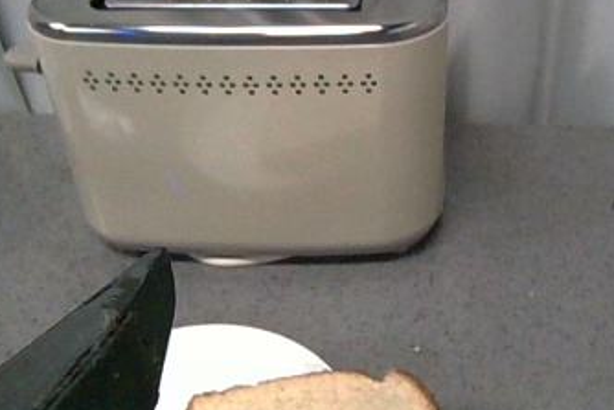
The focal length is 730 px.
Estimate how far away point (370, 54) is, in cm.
40.8
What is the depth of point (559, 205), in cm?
55.2
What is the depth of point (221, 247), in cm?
48.4
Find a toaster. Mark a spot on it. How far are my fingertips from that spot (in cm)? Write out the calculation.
Where the fingertips would meet: pixel (457, 268), depth ≈ 10.0 cm
Toaster: pixel (245, 85), depth ≈ 41.8 cm
Forward = object depth - fingertip depth = 41.8 - 10.0 = 31.8 cm
Right of the fingertips ≈ -9.6 cm
Down from the fingertips ≈ -3.3 cm
Straight-line distance = √(forward² + right² + down²) = √(31.8² + (-9.6)² + (-3.3)²) = 33.4 cm
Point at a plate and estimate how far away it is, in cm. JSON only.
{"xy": [208, 357], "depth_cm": 42.1}
